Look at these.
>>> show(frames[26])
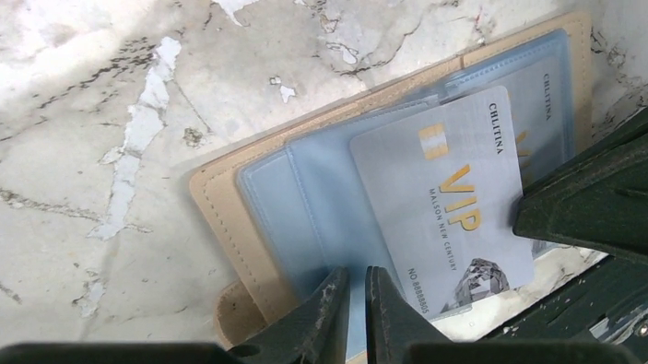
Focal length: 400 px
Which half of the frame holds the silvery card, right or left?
right
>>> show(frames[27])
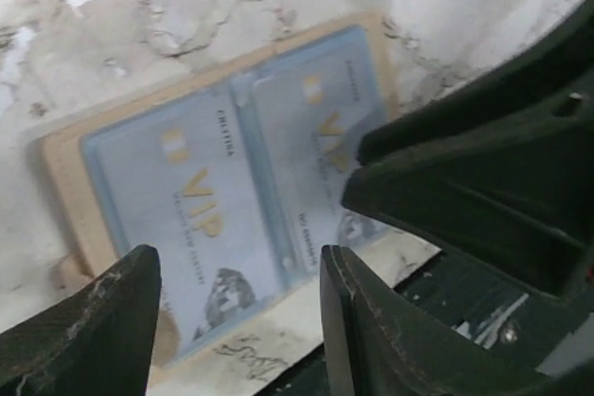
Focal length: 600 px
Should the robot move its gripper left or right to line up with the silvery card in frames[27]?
left
